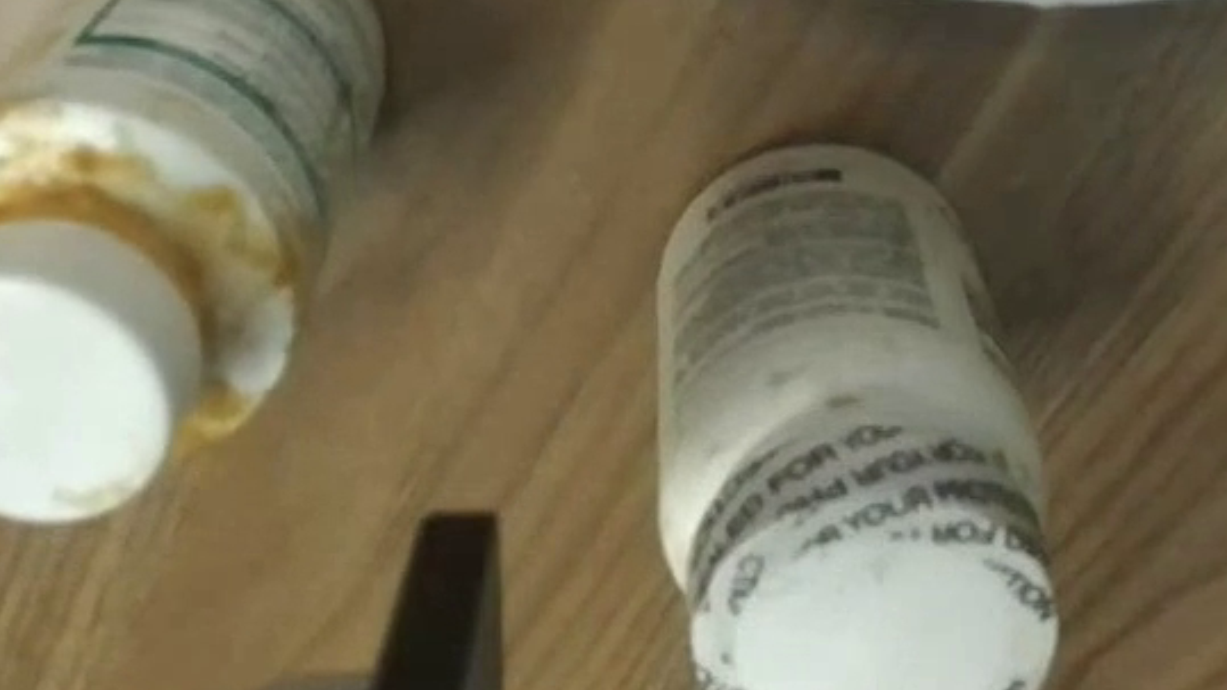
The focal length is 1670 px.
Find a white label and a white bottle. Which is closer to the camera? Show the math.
White label: pixel (237, 19), depth ≈ 18.8 cm
White bottle: pixel (108, 217), depth ≈ 15.9 cm
Comparison: 15.9 < 18.8
Closer to the camera: white bottle
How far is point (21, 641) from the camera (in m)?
0.29
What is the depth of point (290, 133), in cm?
17.9
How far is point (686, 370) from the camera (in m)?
0.20
